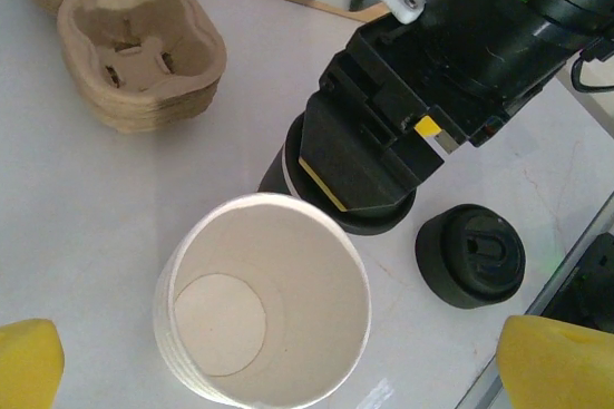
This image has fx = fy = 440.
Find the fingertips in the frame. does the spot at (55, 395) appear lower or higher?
The spot at (55, 395) is lower in the frame.

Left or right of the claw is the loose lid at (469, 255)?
I'd say right.

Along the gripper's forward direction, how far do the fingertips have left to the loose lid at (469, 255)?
0.230 meters more.

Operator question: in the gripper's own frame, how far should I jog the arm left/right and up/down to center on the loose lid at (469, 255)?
It's 0.161 meters right and 0.144 meters down in the gripper's frame.

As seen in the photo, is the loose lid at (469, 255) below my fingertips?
No.

